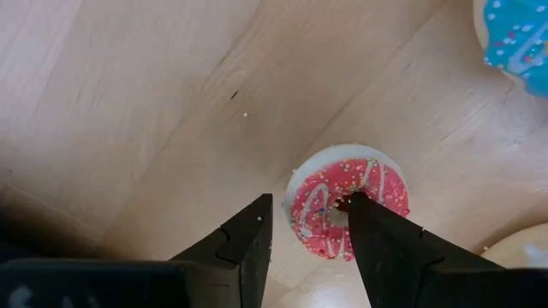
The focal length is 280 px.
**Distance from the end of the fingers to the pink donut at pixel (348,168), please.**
The straight-line distance between the gripper tips and the pink donut at pixel (348,168) is 2.4 cm.

